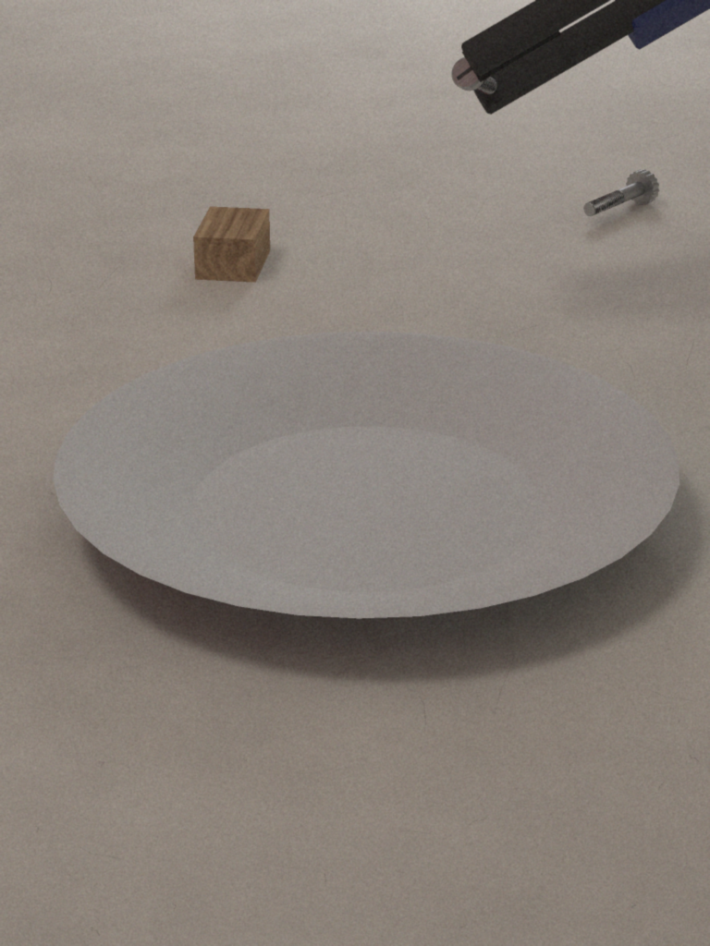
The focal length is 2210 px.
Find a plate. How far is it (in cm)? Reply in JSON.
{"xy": [366, 474], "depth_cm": 69.6}
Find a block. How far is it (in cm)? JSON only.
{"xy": [232, 244], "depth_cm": 84.1}
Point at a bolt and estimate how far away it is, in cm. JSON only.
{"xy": [470, 78], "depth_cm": 76.7}
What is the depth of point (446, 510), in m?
0.675
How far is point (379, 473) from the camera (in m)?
0.697
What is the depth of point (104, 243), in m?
0.884
